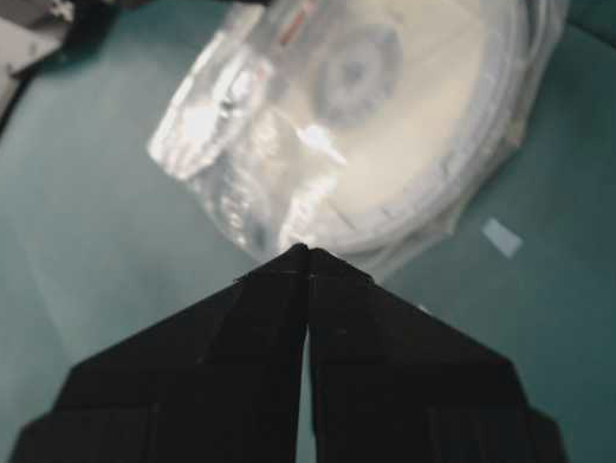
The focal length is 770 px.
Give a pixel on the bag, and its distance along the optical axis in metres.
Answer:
[203,127], 0.458 metres

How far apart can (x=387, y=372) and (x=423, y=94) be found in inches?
10.91

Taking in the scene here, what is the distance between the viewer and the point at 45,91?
61.8 centimetres

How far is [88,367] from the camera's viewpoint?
0.301 feet

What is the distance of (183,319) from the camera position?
4.30 inches

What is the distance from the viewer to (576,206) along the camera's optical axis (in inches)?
11.50

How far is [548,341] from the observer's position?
0.939ft

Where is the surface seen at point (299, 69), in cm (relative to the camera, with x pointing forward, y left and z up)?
(41.0, 0.4, 8.6)

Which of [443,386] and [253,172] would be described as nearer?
[443,386]

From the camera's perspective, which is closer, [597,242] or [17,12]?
[597,242]

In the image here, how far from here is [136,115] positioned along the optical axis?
51.7cm

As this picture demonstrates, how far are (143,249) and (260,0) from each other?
0.164 m

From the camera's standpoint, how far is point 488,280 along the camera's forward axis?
12.21 inches

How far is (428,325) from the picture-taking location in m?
0.100

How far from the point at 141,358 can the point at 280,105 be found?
12.97 inches

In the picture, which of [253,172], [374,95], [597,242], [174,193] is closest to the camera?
[597,242]

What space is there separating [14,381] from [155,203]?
18.2 cm

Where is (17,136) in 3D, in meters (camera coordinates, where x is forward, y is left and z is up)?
(0.635, 0.238, 0.077)
